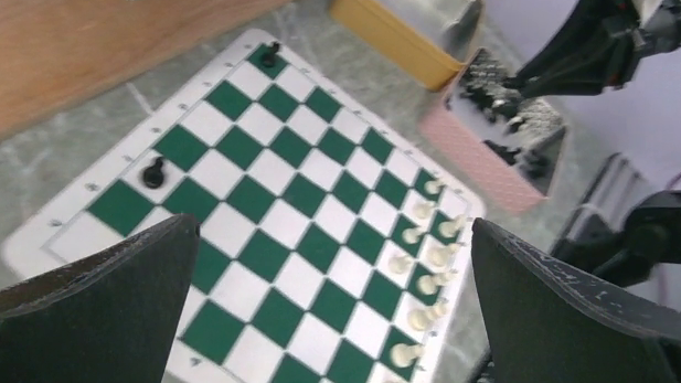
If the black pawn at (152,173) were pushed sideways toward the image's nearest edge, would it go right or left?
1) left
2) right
1) left
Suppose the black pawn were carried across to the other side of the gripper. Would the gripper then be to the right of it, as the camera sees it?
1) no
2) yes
1) no
